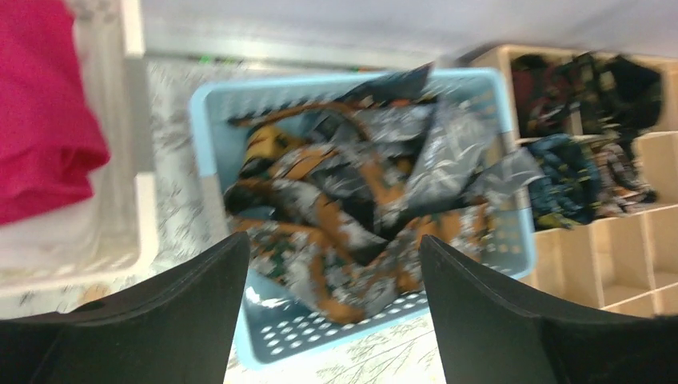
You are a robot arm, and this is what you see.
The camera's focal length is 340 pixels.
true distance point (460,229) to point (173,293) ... 284 millimetres
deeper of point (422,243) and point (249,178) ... Point (249,178)
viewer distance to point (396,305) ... 308 millimetres
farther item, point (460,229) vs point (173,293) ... Point (460,229)
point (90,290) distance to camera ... 277 millimetres
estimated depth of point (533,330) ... 63 millimetres
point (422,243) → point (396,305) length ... 181 millimetres
